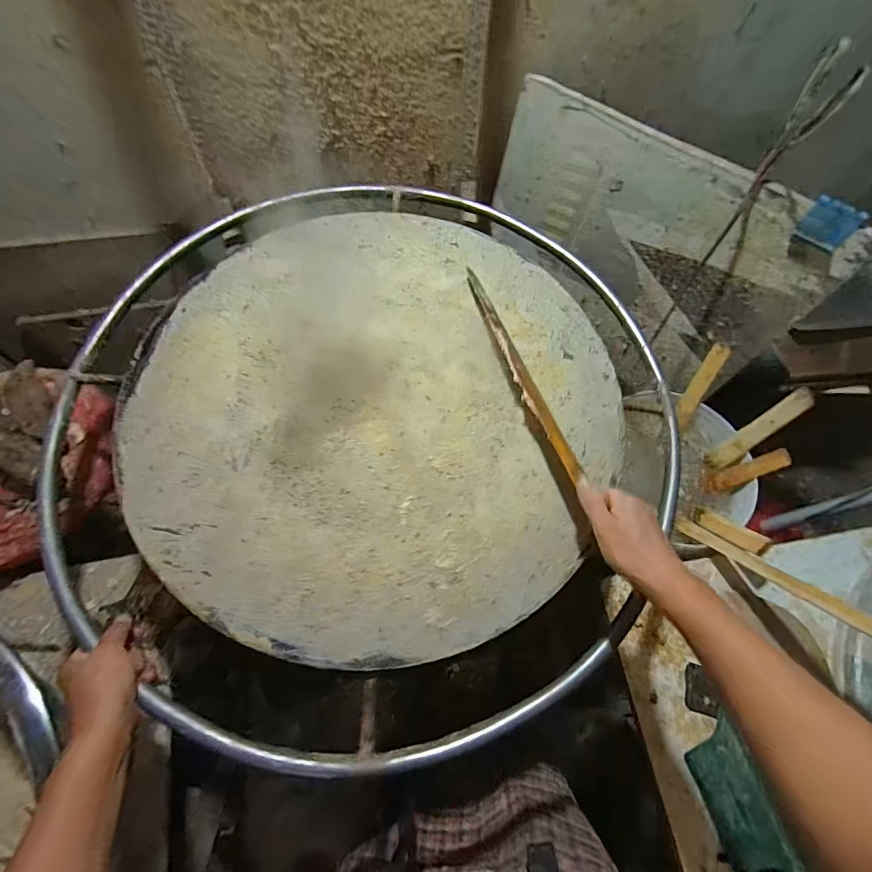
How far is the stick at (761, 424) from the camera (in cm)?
73.2
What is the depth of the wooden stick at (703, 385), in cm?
75.2
